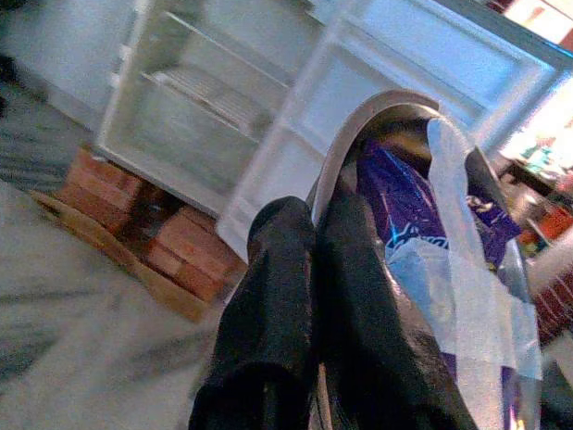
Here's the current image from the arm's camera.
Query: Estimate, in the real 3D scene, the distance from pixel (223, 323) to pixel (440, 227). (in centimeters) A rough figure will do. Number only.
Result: 9
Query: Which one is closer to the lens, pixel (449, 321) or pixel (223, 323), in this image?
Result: pixel (223, 323)
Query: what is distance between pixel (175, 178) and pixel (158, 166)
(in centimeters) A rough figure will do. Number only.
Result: 6
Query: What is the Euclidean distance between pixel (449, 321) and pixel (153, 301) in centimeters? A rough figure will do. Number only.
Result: 105
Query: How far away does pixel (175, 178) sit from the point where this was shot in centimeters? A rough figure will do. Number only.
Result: 113
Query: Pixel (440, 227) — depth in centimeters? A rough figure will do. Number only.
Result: 13
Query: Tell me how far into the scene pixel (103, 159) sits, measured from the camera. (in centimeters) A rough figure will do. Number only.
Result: 104
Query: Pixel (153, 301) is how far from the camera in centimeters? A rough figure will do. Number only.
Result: 104
